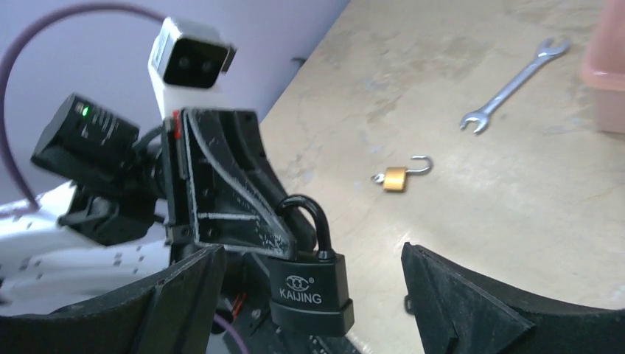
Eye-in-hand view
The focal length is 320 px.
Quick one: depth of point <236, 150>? 23.8 cm
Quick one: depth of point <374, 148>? 53.8 cm
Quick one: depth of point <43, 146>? 23.4 cm
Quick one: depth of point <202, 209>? 22.9 cm
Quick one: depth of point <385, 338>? 40.6 cm
